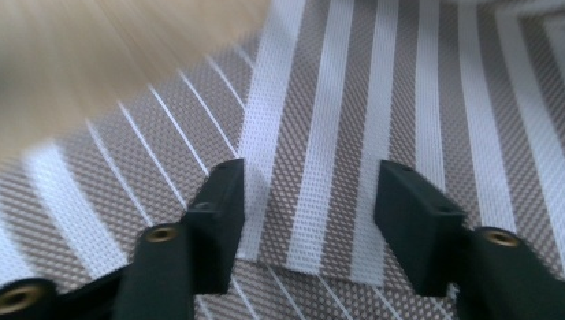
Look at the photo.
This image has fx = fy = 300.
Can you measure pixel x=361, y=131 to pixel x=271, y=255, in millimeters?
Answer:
65 mm
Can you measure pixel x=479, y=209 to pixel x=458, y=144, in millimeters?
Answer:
39 mm
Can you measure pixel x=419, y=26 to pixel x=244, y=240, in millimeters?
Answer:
146 mm
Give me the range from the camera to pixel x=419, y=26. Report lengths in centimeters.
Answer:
16.0 cm
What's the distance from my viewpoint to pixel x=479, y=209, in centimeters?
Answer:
9.5 cm
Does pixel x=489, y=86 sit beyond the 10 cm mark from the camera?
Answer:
yes
